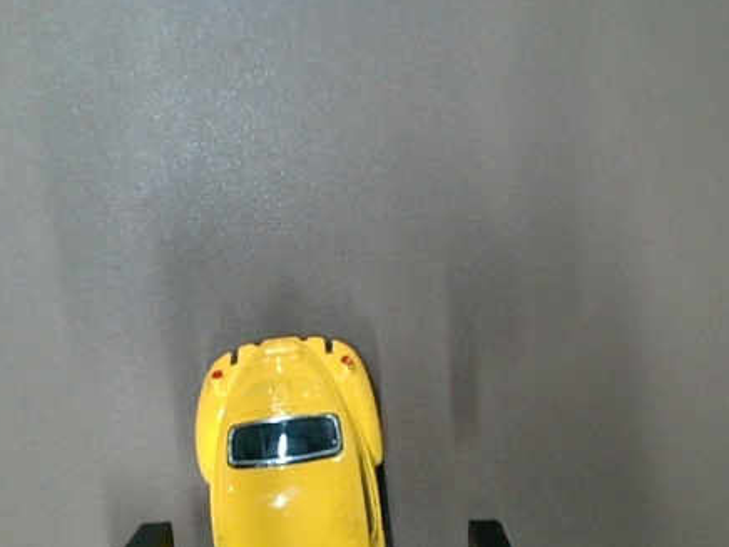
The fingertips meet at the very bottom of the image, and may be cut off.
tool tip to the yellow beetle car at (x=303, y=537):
1.4 centimetres.
